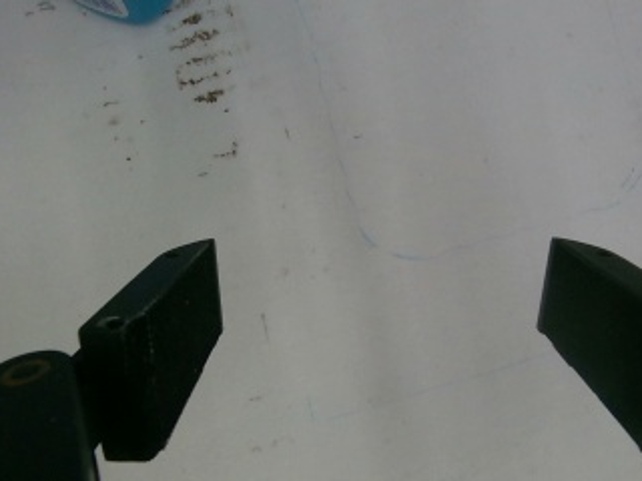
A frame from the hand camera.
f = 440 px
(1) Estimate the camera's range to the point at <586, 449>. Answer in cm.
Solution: Close to 23.9cm.
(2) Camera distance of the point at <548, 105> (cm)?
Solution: Roughly 24.7cm.
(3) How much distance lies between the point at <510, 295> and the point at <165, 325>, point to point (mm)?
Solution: Best guess: 214mm.
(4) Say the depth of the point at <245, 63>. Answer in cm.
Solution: 24.6cm or so.
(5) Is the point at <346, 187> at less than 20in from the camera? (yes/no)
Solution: yes
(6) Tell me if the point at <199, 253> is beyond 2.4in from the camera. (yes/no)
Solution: yes
